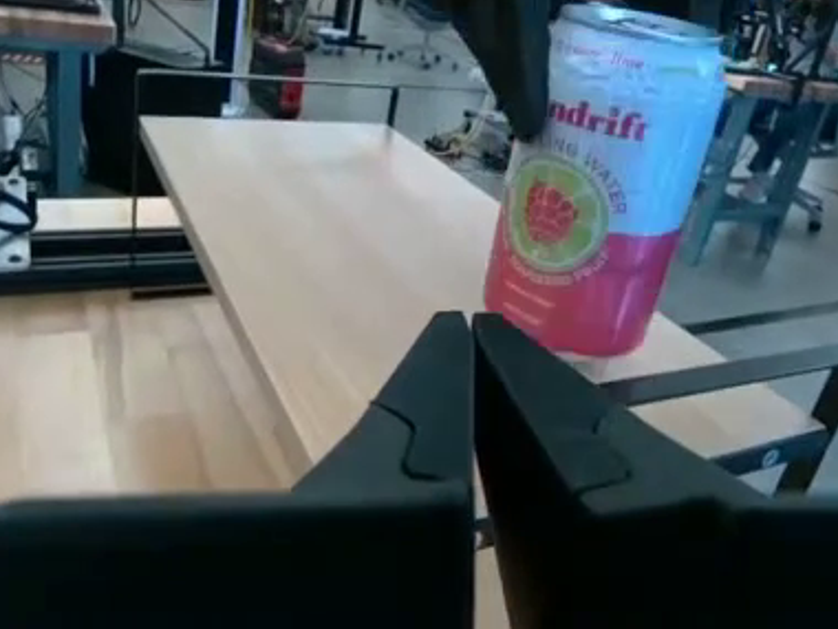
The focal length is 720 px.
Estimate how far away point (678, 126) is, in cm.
22.8
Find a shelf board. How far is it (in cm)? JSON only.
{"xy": [351, 254], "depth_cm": 34.4}
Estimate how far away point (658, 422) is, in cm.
24.8
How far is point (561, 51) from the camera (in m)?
0.24
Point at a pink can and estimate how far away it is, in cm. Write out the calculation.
Pixel: (600, 186)
Edge pixels: (515, 153), (689, 207)
Size in pixels = sqrt((689 - 515)**2 + (207 - 153)**2) = 182 px
True size ~ 6.2 cm
Distance from the camera = focal length * true size / size in pixels = 720 * 6.2 / 182 = 24.5 cm
